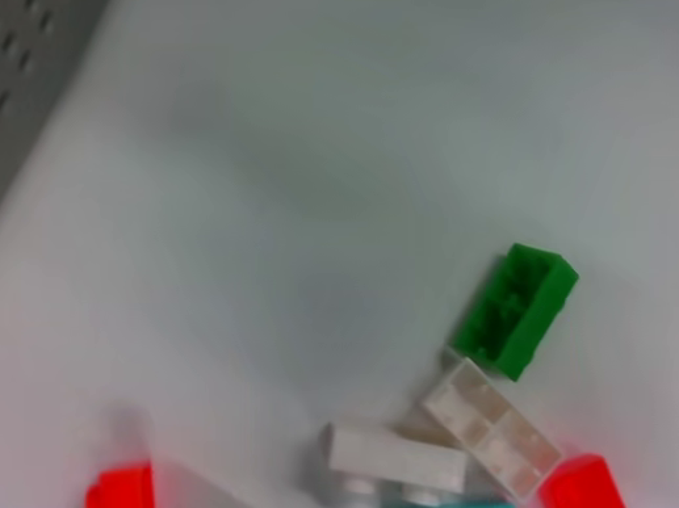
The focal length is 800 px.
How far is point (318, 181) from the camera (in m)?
0.21
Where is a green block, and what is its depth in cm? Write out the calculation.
Location: (516, 309)
Edge pixels: (480, 366), (547, 253)
Span in the image = √((547 - 480)² + (366 - 253)²) = 131 px
Real span ≈ 3.2 cm
Distance from the camera = focal length · real span / span in the image = 800 · 3.2 / 131 = 19.5 cm
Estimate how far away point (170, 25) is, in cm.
21.6
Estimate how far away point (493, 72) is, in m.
0.22
